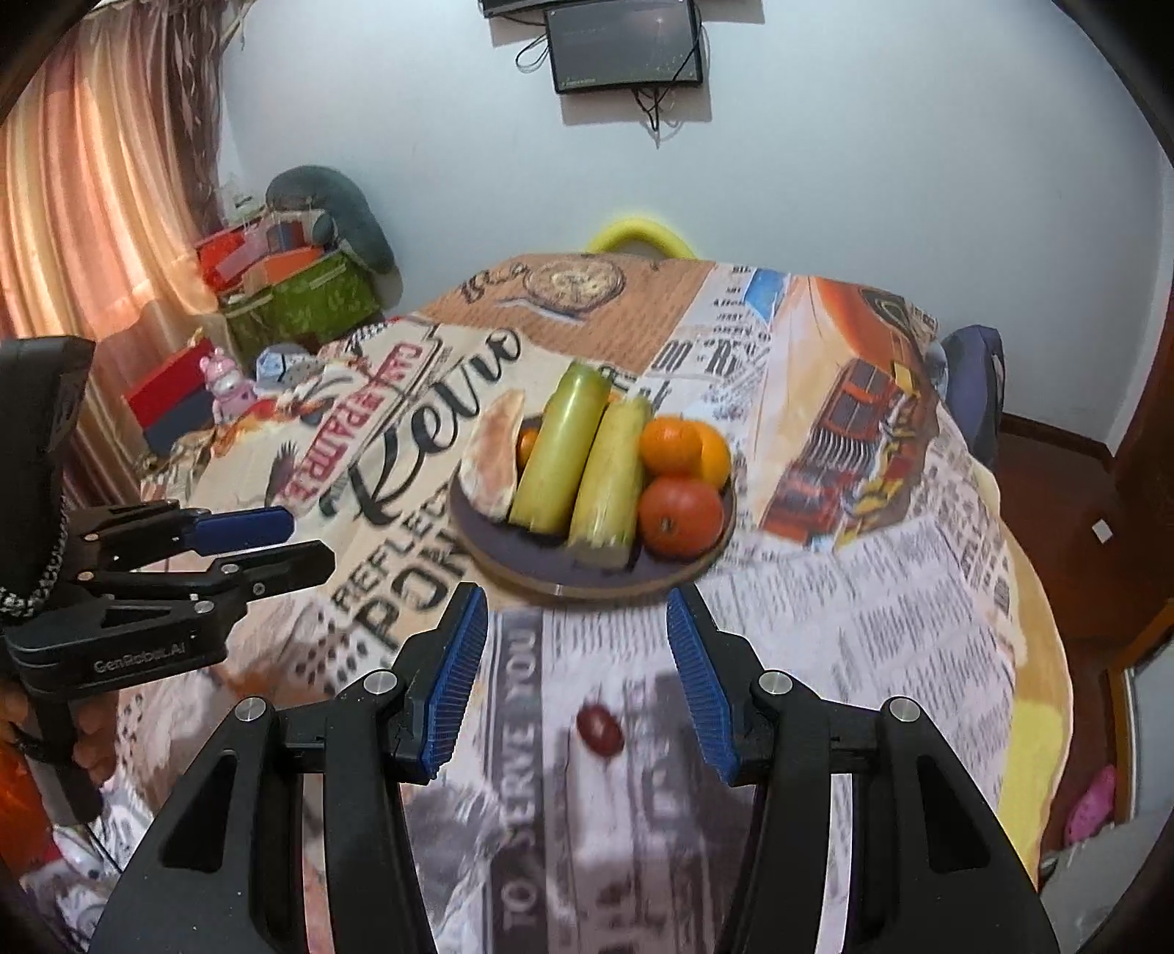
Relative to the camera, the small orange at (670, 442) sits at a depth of 25.1 cm.
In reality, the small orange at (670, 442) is 3.7 cm wide.
